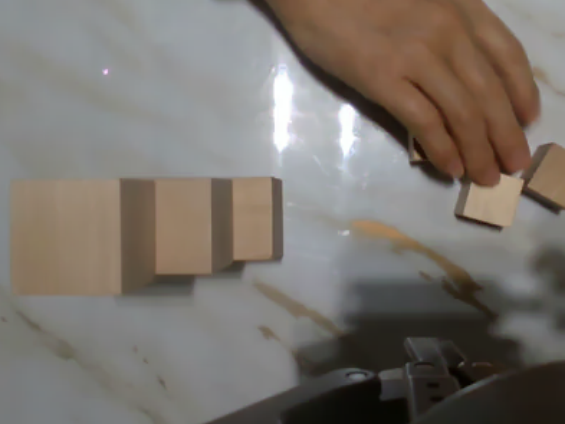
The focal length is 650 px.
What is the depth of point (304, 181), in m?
0.413
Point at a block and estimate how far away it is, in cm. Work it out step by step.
Location: (81, 220)
Endpoints: (10, 237), (154, 237)
Apparent size = 154 − 10 = 144 px
Real size ≈ 6.2 cm
Depth = focal length × real size ÷ apparent size = 650 × 6.2 ÷ 144 = 28.0 cm
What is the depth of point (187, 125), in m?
0.416
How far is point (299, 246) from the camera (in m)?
0.413
